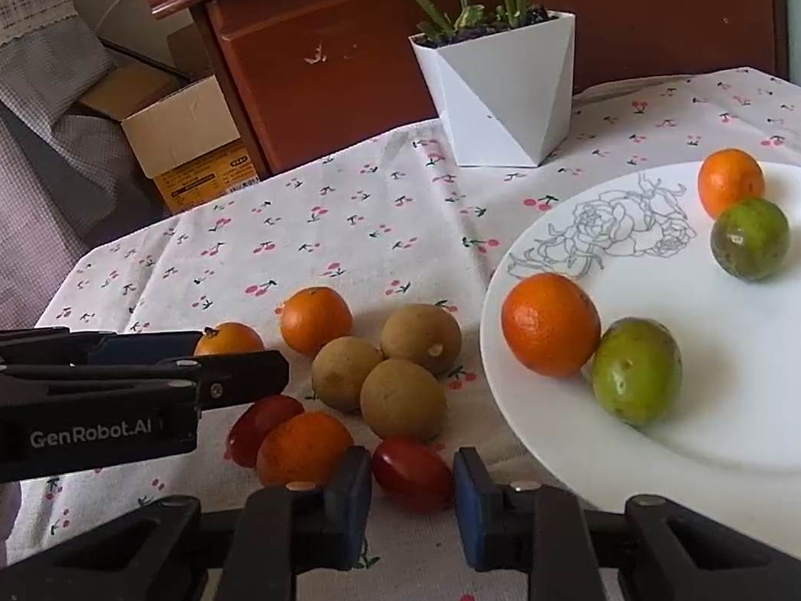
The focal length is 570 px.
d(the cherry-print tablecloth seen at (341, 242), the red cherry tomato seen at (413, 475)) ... 7.0 inches.
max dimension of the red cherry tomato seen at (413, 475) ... 1.1 inches.
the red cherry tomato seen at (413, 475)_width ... 0.7 inches.
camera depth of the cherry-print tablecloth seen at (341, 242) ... 12.1 inches.
